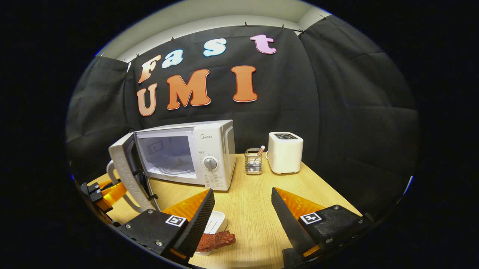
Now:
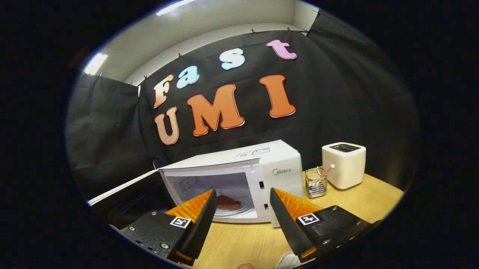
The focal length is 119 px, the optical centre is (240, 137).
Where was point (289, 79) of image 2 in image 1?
[259, 70]
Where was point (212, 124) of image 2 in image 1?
[184, 101]
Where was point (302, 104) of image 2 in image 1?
[265, 93]
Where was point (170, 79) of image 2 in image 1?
[157, 59]
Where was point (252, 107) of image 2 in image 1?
[219, 90]
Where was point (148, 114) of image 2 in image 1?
[132, 88]
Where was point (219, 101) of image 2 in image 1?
[193, 82]
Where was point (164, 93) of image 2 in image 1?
[150, 71]
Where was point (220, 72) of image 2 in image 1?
[201, 57]
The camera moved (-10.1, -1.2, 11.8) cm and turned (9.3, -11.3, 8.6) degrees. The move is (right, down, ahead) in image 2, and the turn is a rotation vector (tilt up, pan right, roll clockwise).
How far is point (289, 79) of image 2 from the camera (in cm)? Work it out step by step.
Match in image 1: (259, 70)
Lens distortion: too large to triangulate
Depth by eye ≈ 59.7 cm
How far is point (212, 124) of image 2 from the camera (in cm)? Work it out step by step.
Match in image 1: (184, 101)
Lens distortion: too large to triangulate
Depth by eye ≈ 70.5 cm
